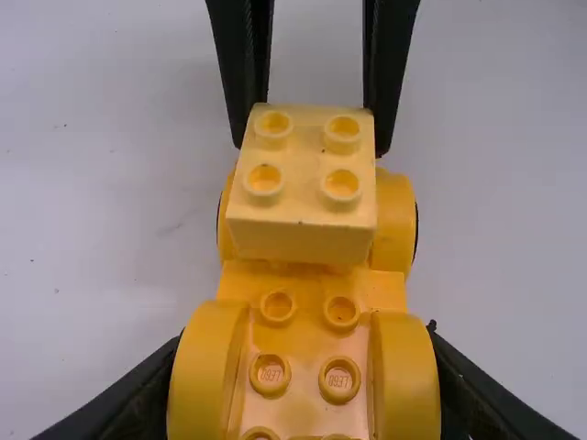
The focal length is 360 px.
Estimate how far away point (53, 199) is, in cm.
14.3
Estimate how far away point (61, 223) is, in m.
0.136
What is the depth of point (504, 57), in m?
0.209
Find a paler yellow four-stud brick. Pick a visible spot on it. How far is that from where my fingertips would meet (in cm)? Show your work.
Where the fingertips would meet: pixel (303, 353), depth ≈ 9.5 cm
Paler yellow four-stud brick: pixel (303, 242), depth ≈ 8.2 cm
Forward = object depth − fingertip depth = 8.2 − 9.5 = -1.3 cm
Right of the fingertips ≈ 0.0 cm
Down from the fingertips ≈ -3.0 cm
Straight-line distance = √(forward² + right² + down²) = √((-1.3)² + 0.0² + (-3.0)²) = 3.3 cm
